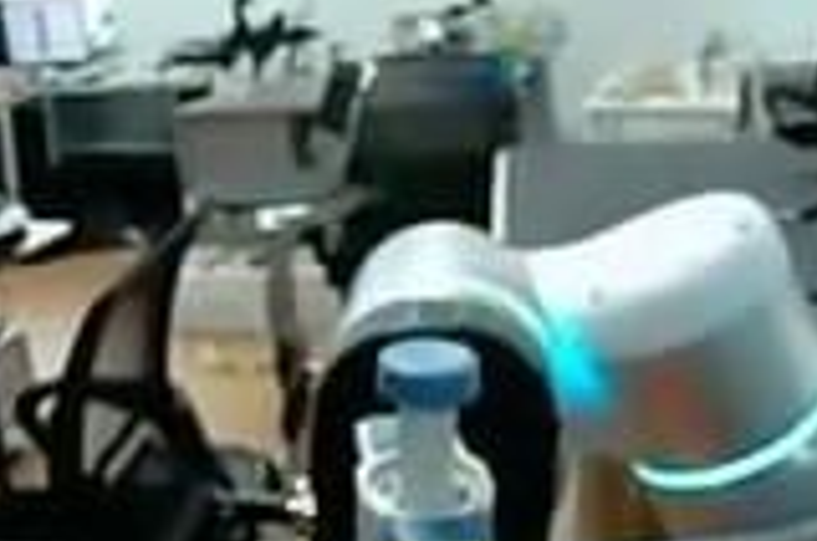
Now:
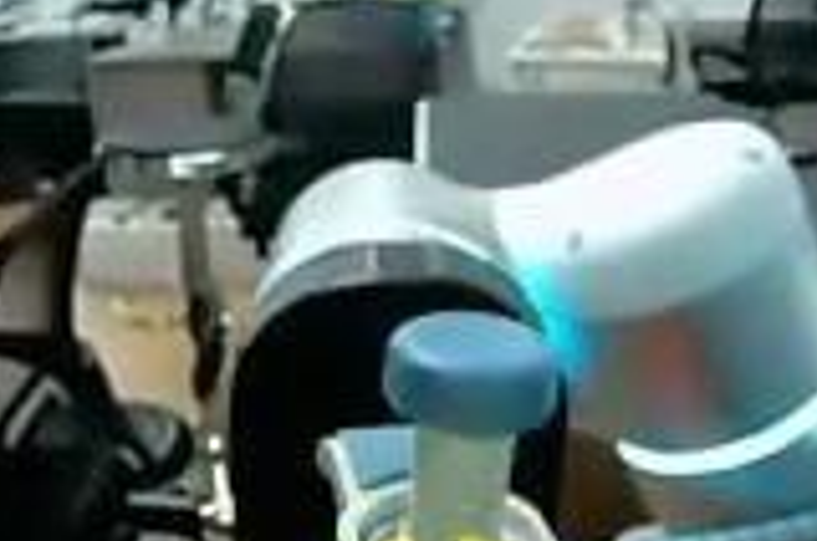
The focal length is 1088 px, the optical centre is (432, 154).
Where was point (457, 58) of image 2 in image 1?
[536, 107]
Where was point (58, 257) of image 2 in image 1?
[155, 308]
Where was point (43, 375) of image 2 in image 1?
[140, 419]
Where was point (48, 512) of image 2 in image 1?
out of view
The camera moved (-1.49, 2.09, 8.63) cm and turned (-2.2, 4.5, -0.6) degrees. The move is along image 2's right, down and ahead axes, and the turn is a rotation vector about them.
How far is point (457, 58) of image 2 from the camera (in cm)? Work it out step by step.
Match in image 1: (536, 107)
Lens distortion: small
With the camera's turn undone = (536, 107) rotated by (2.2, -4.5, 0.6) degrees = (451, 66)
Disparity in y = 66 - 58 = 8 px, too small to triangulate
Estimated depth ≈ 472.4 cm
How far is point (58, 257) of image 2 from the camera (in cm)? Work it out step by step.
Match in image 1: (155, 308)
Lens distortion: too large to triangulate
Estimated depth ≈ 131.3 cm
